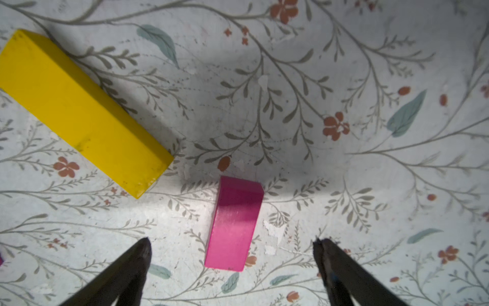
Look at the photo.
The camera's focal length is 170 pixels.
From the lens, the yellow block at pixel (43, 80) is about 8.5 centimetres away.
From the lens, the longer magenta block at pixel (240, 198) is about 11.0 centimetres away.
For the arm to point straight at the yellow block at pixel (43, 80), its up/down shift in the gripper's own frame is 7.9 centimetres up.
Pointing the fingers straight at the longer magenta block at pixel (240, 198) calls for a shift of 0.1 centimetres to the right and 1.3 centimetres up.
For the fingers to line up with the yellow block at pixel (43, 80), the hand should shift 9.7 centimetres to the left.
